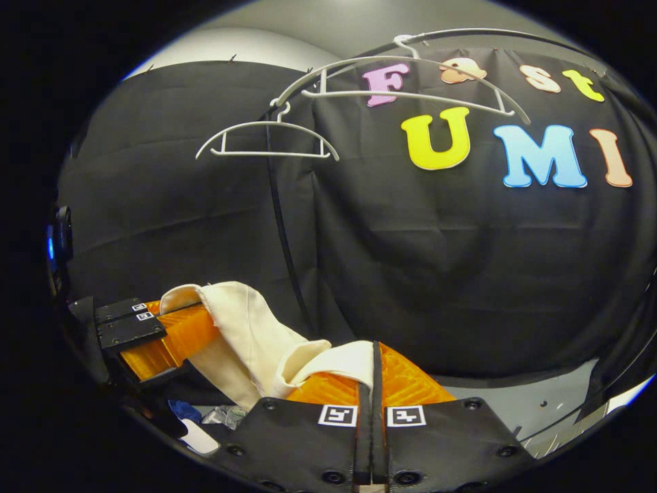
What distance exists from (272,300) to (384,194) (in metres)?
0.623

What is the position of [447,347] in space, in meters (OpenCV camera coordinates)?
(0.435, 0.443, 0.660)

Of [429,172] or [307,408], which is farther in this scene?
[429,172]

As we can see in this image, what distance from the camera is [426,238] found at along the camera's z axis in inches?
26.86

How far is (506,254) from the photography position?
0.513m

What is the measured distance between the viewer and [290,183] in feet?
2.908

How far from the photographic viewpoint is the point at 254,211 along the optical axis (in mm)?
777

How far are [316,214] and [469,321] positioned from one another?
31.38 inches

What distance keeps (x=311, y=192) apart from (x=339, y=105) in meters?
0.577

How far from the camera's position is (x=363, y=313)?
83.4 cm

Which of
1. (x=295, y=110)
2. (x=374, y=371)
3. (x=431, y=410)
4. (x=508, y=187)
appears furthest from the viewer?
(x=295, y=110)

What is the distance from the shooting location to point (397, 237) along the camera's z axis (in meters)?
0.746

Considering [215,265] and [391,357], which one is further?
[215,265]

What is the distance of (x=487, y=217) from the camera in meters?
0.550

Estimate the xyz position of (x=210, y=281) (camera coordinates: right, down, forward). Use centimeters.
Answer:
(-42.1, 13.0, 68.3)

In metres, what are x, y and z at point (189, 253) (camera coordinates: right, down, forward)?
(-0.482, 0.021, 0.644)

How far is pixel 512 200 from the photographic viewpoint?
1.612 feet

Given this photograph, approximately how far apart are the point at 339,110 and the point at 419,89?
16.56 inches

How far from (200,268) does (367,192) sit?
0.695 metres

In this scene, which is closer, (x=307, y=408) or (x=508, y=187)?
(x=307, y=408)

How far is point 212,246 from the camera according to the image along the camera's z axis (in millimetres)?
687

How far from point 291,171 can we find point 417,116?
58.5 cm

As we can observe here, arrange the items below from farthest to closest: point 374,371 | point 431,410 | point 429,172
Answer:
point 429,172 → point 374,371 → point 431,410
